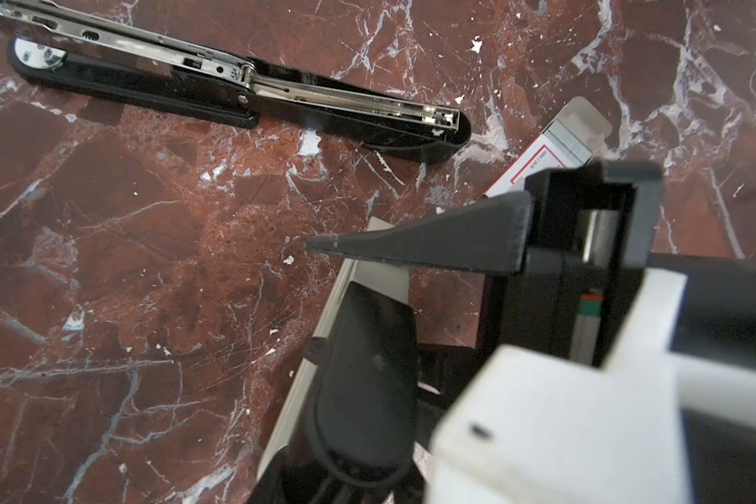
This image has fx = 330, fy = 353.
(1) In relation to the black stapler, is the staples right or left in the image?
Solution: Right.
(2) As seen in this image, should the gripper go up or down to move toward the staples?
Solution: Up.
